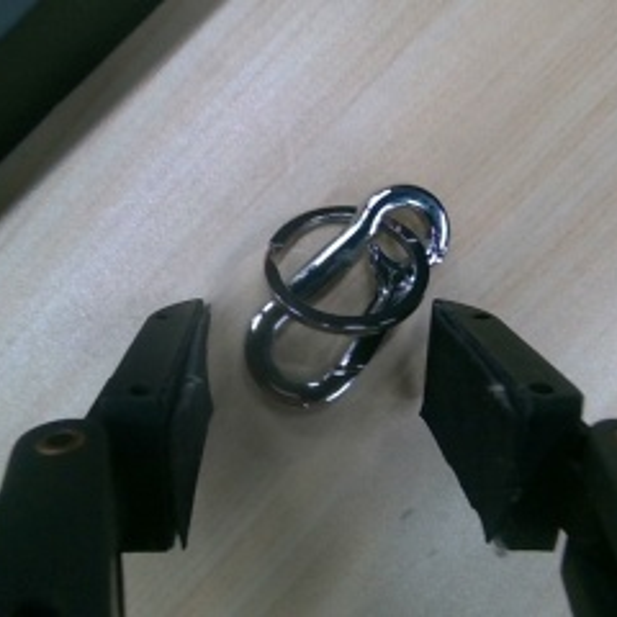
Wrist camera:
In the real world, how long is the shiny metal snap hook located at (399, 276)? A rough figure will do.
50 mm
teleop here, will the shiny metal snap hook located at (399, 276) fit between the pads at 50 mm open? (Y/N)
Y
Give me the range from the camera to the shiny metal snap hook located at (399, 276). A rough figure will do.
113 mm
